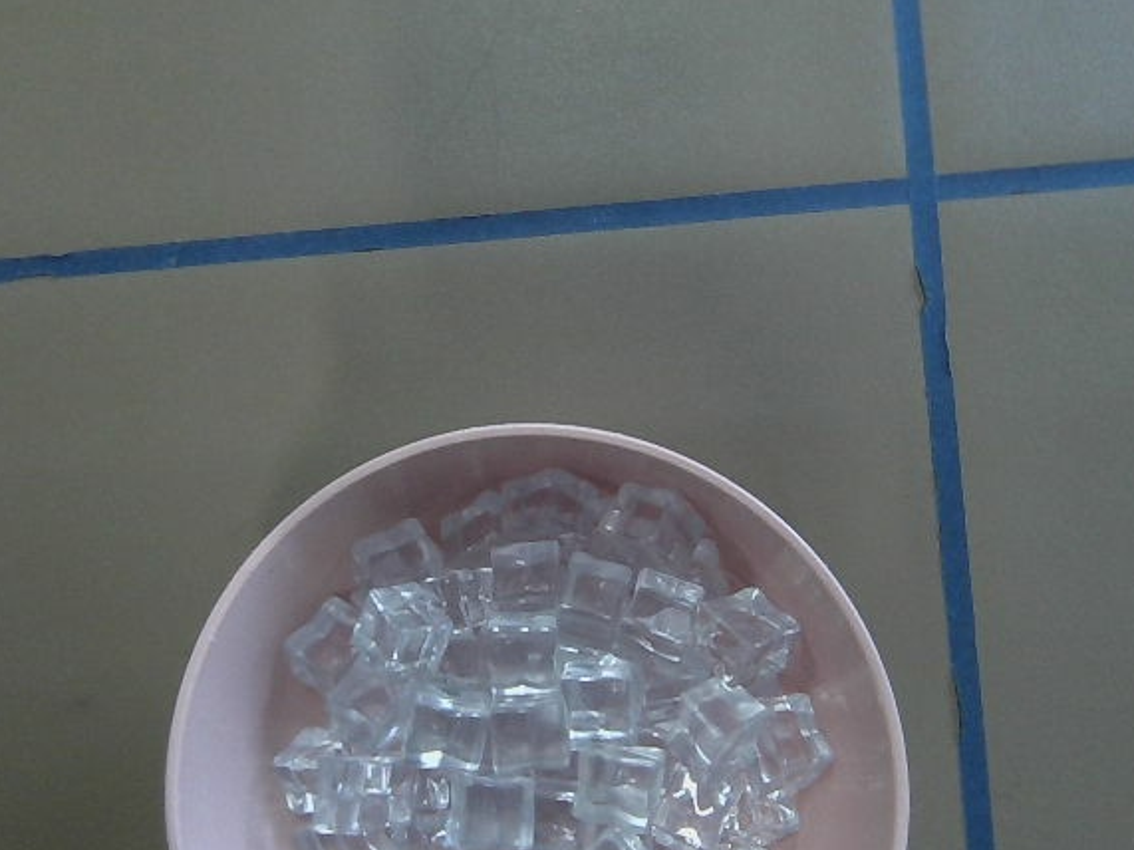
Query: Guess the length of the ice at <398, 555>. I need it in centimetres.
Result: ~2.7 centimeters
Query: For my lab report, what is the width of the ice at <398, 555>, in centimetres?
Result: ~1.8 centimeters
Query: How far is the ice at <398, 555> from me, looking through this camera, in centimetres?
Result: ~30.7 centimeters
